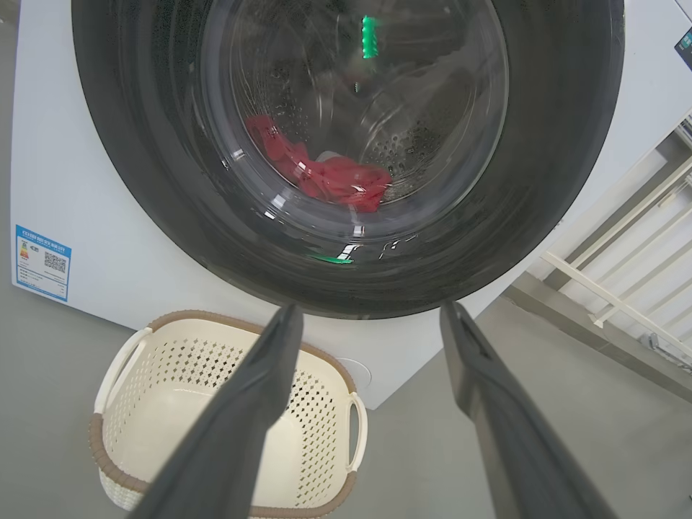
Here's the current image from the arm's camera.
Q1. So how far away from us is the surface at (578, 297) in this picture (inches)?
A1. 57.1in

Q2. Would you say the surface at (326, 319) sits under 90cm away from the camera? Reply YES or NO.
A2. YES

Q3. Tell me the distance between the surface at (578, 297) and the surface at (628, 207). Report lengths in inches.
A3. 17.3in

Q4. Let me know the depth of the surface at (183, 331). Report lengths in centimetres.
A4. 47.6cm

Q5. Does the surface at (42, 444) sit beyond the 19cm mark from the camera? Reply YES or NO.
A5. YES

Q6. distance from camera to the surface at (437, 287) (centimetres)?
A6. 43.4cm

